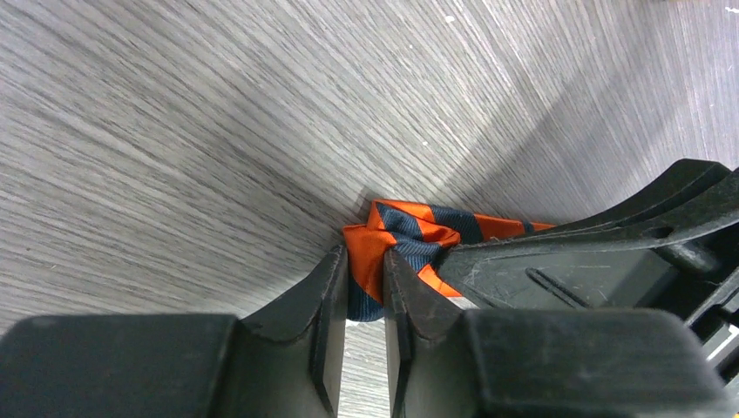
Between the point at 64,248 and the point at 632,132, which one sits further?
the point at 632,132

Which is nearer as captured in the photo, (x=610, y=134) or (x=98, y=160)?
(x=98, y=160)

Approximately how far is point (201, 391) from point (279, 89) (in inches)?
3.96

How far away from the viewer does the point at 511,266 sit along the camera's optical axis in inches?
5.82

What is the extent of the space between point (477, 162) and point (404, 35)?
6.7 centimetres

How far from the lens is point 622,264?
142mm

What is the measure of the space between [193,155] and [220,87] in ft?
0.070

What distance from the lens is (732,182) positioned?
0.441ft

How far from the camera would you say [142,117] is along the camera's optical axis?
10.1 cm

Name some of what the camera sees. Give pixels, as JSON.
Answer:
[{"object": "checked tie", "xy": [410, 240]}]

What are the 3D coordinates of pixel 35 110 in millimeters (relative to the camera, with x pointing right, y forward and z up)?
(-80, 89, 24)

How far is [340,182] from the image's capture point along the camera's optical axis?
0.138m

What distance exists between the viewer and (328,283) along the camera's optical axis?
10.4cm

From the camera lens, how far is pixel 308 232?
14.0 centimetres

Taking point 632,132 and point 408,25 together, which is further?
point 632,132

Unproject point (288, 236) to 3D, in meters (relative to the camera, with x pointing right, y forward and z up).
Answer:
(-0.029, 0.136, -0.009)

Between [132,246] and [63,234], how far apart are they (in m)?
0.017

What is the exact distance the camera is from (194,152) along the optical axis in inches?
4.34
